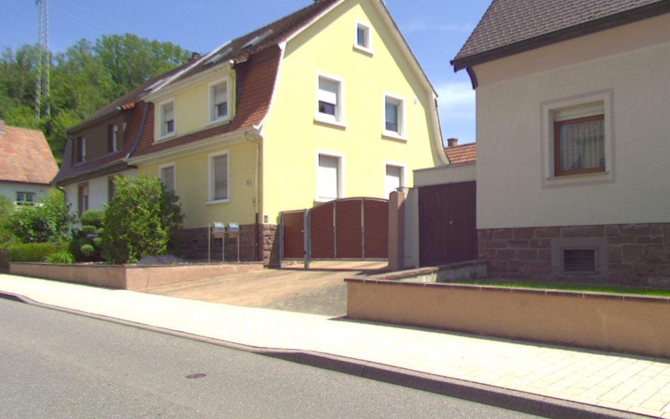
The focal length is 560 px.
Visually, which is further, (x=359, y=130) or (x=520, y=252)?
(x=359, y=130)

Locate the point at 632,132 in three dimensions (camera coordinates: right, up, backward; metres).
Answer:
(5.14, 1.31, -9.32)

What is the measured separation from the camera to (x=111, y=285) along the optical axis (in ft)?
49.1

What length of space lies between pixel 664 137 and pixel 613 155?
0.89 meters

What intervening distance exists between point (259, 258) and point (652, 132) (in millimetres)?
11547

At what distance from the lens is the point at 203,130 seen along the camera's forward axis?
2014cm

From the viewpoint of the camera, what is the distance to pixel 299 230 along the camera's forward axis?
16988mm

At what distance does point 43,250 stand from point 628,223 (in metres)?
19.6

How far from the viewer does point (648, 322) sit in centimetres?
560

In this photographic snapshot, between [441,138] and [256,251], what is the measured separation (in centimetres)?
990

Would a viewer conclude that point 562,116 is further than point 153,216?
No

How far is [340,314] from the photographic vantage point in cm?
955

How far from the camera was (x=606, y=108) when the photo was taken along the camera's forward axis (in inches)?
388

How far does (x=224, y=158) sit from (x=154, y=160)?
13.6 feet

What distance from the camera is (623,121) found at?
941cm

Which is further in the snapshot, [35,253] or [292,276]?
[35,253]

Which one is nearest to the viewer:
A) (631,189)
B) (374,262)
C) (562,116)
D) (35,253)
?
(631,189)

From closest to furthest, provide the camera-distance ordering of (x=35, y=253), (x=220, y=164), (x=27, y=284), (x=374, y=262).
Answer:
(x=374, y=262) → (x=27, y=284) → (x=220, y=164) → (x=35, y=253)

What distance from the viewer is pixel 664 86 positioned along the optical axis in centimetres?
899

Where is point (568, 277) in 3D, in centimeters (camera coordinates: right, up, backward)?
(434, -123, -1006)

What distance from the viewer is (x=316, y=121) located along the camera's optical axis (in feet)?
62.3

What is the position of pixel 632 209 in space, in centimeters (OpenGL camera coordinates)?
(514, 0, -925)

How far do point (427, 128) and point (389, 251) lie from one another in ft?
35.9
